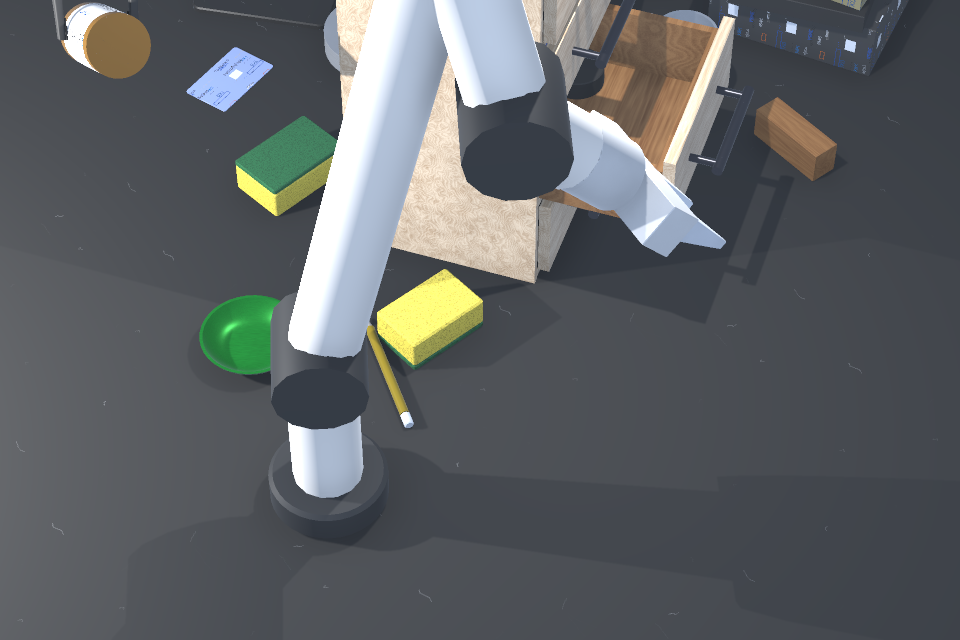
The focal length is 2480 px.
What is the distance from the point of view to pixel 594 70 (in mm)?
2493

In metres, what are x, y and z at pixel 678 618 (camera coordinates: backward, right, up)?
(-2.226, 0.178, -0.268)

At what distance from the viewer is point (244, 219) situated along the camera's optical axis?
8.353 ft

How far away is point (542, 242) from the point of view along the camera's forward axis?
8.059 ft

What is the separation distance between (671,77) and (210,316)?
52.6 centimetres

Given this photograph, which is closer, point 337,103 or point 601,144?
point 601,144

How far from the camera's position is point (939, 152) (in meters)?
2.61

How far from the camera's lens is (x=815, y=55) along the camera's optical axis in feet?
8.84

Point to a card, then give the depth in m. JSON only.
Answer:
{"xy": [229, 79], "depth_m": 2.680}

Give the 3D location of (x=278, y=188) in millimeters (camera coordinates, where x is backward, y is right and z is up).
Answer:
(-2520, -205, 134)

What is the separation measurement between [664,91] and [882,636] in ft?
2.02

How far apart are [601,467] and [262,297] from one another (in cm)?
38.3

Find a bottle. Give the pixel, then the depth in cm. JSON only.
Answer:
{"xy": [106, 40], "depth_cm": 224.5}

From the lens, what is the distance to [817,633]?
87.23 inches

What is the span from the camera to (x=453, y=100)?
7.651ft

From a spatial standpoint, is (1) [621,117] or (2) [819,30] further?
(2) [819,30]

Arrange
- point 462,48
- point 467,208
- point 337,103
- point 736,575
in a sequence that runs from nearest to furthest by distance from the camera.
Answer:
point 462,48
point 736,575
point 467,208
point 337,103

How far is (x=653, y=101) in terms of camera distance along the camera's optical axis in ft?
8.19

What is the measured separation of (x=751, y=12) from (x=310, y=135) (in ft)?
1.66
